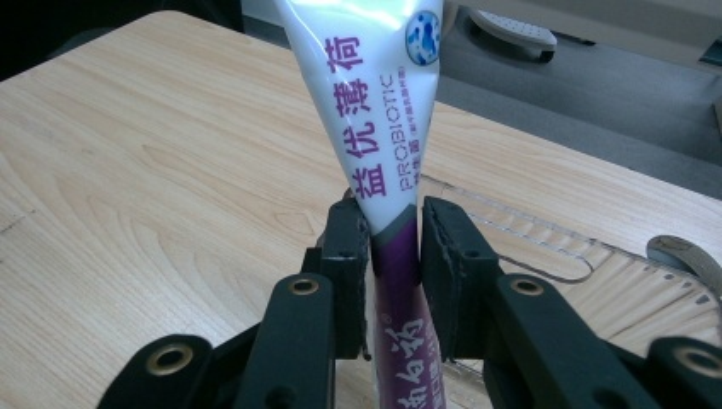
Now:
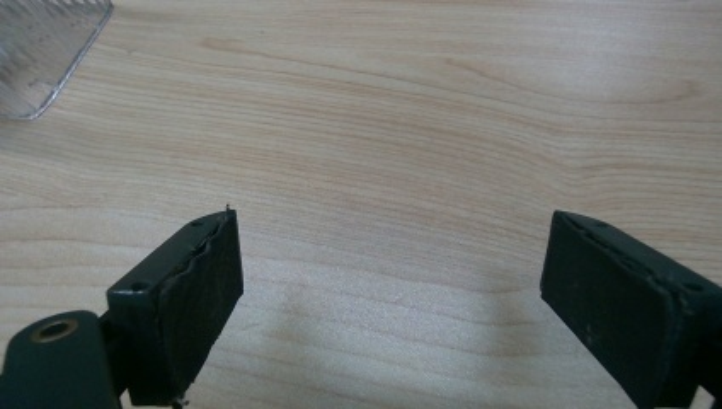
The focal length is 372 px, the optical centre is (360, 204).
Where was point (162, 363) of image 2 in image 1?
on the gripper
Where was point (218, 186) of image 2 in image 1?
out of view
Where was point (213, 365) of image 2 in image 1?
out of view
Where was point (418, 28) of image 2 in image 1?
out of view
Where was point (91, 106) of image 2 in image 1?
out of view
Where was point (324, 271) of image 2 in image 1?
out of view
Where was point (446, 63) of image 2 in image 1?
out of view
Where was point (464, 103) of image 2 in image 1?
out of view
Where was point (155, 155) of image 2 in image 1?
out of view
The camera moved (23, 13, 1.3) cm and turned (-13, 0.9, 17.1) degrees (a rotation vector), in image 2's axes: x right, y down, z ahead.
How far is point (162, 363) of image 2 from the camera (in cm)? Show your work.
Match in image 1: it moves with the camera, so can't triangulate
Estimated depth ≈ 6.2 cm
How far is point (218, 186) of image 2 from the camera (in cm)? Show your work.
Match in image 1: out of view, so can't triangulate
Estimated depth ≈ 14.2 cm
